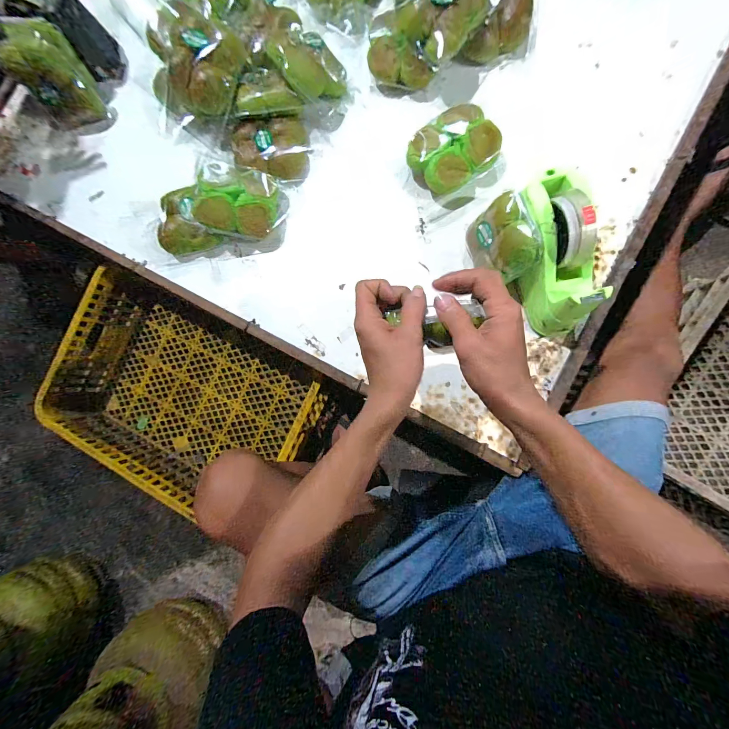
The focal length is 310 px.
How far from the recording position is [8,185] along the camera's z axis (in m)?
0.608

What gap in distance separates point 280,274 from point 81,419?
0.692 m

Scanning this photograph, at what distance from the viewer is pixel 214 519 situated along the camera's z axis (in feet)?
1.164

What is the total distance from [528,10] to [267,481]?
795mm

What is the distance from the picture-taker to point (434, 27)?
0.448 m

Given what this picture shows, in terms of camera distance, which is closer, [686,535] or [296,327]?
[686,535]

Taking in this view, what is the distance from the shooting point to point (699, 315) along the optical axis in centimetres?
56.5

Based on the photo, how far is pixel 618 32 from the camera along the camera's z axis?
489mm

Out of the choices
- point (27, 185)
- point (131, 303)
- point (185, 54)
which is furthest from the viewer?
point (131, 303)

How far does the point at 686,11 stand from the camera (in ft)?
1.564

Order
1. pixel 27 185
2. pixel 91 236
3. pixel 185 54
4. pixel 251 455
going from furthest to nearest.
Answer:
pixel 27 185 > pixel 91 236 > pixel 185 54 > pixel 251 455

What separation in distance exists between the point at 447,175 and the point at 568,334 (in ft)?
0.982

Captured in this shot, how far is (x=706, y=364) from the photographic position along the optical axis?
646 mm

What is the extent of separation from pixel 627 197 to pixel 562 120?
16.2cm

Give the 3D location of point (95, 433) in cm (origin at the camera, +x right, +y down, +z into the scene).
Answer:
(-66.0, 17.0, 76.1)

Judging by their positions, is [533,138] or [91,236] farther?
[91,236]

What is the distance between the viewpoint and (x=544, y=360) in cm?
46.8

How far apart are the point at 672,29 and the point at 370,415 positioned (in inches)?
29.82

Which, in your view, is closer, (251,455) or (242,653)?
(242,653)

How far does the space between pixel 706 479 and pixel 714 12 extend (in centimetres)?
80.3

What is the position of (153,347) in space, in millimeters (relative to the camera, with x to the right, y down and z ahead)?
(-588, -46, 863)

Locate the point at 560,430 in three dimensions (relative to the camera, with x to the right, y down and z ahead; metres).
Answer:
(0.169, 0.057, 0.267)

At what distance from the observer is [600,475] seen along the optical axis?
25.5 cm
